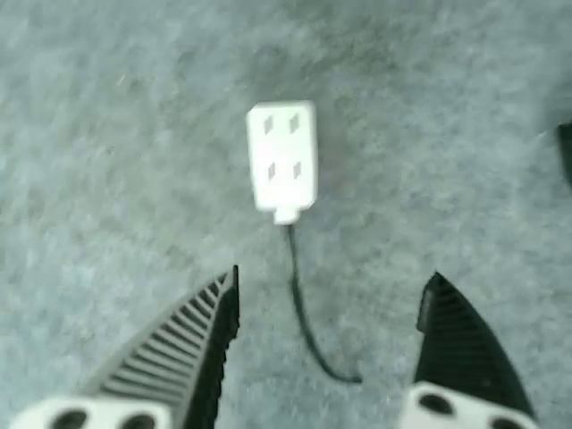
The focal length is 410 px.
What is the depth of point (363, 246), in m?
0.208
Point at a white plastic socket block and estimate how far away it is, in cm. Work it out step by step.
Location: (282, 192)
Edges: (250, 164), (316, 161)
Span in the image = sqrt((316 - 250)**2 + (164 - 161)**2) = 66 px
Physical span ~ 3.0 cm
Distance from the camera = focal length * physical span / span in the image = 410 * 3.0 / 66 = 18.6 cm
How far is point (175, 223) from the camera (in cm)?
20.8
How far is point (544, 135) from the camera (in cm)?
18.2
